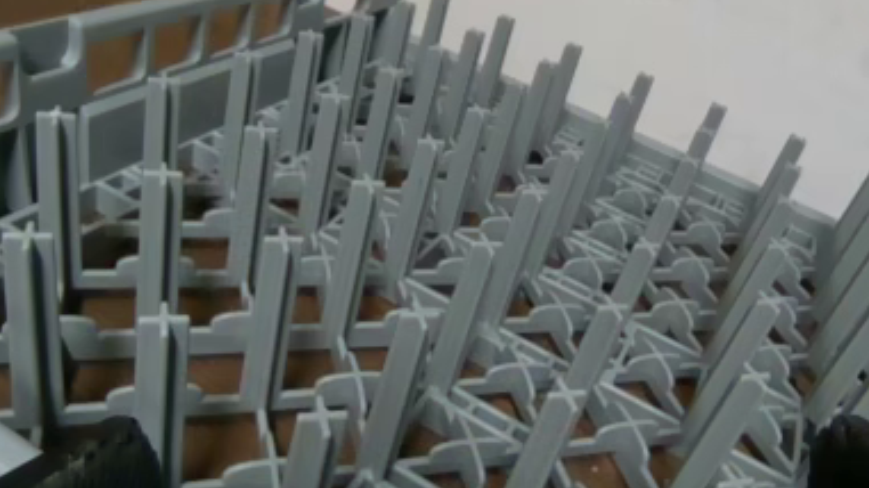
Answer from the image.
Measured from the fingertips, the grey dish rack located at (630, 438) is 9.3 inches away.
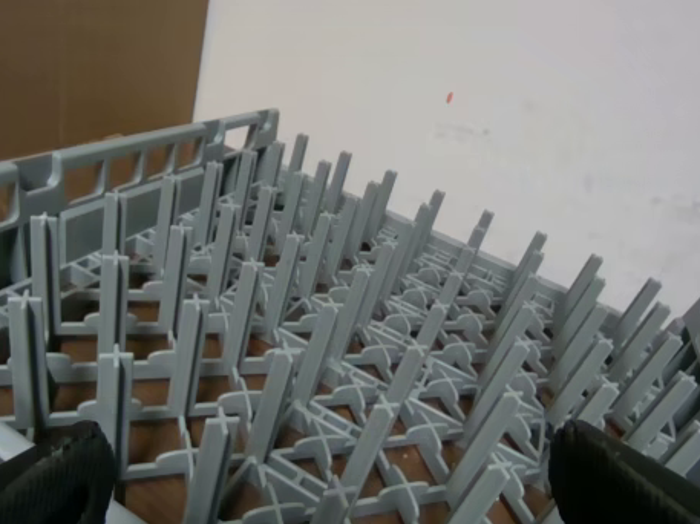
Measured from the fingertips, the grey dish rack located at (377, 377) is 10.8 inches away.
